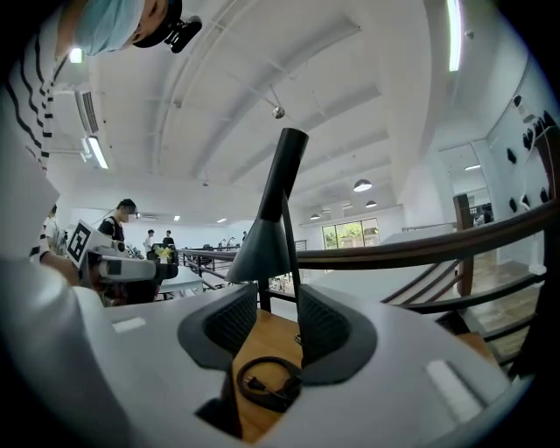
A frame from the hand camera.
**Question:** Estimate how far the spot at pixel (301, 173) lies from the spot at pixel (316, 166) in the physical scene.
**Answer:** ~67 cm

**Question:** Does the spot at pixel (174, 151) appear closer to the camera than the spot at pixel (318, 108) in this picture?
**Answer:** no

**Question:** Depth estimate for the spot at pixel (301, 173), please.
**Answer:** ~486 cm

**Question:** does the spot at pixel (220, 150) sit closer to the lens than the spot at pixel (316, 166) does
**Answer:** yes

